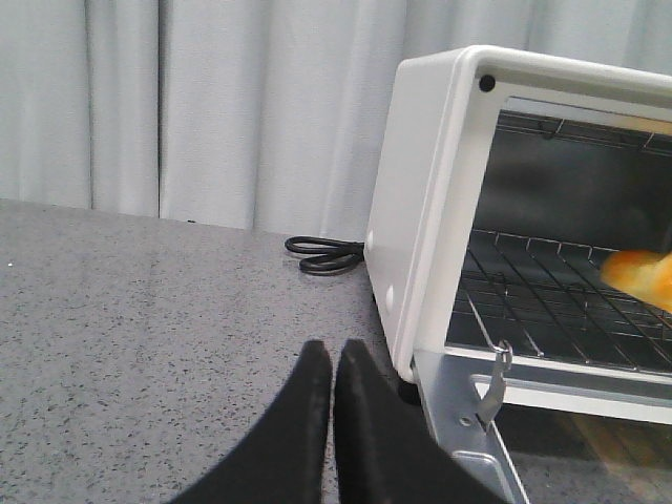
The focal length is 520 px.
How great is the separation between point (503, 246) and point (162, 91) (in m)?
0.391

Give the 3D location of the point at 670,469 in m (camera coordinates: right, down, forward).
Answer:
(0.182, 0.130, 0.284)

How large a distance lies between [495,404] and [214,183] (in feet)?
1.415

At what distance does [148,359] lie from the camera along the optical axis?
324mm

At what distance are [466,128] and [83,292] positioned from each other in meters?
0.311

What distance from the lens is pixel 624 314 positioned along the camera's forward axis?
447mm

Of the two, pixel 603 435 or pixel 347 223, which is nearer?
pixel 603 435

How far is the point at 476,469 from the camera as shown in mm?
218

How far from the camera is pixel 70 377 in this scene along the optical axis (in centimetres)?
29.6

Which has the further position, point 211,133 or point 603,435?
point 211,133

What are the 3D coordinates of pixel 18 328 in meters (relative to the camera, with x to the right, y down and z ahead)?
(-0.207, 0.063, 0.340)

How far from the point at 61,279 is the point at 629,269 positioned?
411 mm

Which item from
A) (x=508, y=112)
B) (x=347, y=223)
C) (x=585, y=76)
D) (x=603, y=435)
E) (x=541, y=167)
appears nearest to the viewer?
(x=585, y=76)

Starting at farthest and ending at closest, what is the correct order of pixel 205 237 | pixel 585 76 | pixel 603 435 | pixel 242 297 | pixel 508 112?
1. pixel 205 237
2. pixel 242 297
3. pixel 603 435
4. pixel 508 112
5. pixel 585 76

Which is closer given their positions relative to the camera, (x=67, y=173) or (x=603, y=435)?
(x=603, y=435)

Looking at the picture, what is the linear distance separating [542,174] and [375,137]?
186 millimetres

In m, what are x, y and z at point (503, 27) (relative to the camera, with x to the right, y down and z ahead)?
(0.185, -0.225, 0.579)

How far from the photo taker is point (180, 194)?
0.594m

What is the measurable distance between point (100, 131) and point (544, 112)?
1.579ft

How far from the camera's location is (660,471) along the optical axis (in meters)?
0.282

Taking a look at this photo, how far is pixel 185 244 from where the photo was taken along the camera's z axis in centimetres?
53.0

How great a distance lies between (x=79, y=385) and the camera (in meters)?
0.290

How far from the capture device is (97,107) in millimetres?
565
